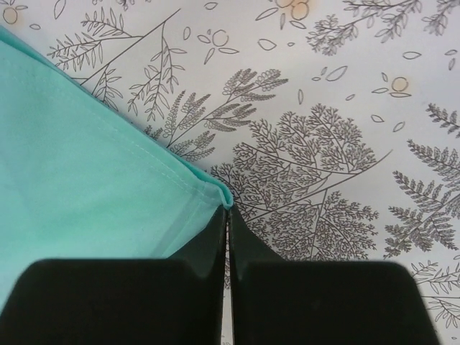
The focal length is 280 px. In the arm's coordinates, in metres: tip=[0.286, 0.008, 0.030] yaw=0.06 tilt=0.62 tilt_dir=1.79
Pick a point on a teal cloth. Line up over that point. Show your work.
Teal cloth: pixel (91, 190)
Spot straight below the gripper: (231, 201)
Error right in the image: about -0.086 m
Error up in the image: about 0.004 m
Image right, in the arm's axes = (cos(yaw), sin(yaw)) = (cos(0.06), sin(0.06)) = (0.998, 0.060)
Image up, in the arm's axes = (-sin(yaw), cos(yaw)) = (-0.060, 0.998)
Move = error right * image right + error up * image up = -0.086 * (0.998, 0.060) + 0.004 * (-0.060, 0.998) = (-0.086, -0.001) m
Goal = tip + move = (0.286, 0.008) + (-0.086, -0.001) = (0.200, 0.007) m
Length of the move = sqrt((-0.086)^2 + (-0.001)^2) = 0.086 m
Already lined up (within 0.02 m)? 0.086 >= 0.02, so no
